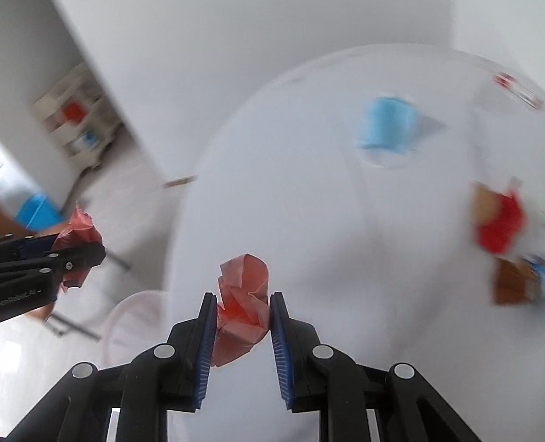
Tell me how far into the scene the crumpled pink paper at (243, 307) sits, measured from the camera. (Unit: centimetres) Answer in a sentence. The crumpled pink paper at (243, 307) appears at a camera distance of 12.6 centimeters.
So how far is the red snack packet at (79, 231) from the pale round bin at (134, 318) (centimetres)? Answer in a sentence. distance from the red snack packet at (79, 231) to the pale round bin at (134, 318) is roughly 50.2 centimeters
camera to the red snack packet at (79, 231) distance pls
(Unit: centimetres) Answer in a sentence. From the look of it, the red snack packet at (79, 231) is 16.2 centimeters from the camera.
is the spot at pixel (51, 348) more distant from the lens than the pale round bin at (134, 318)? Yes
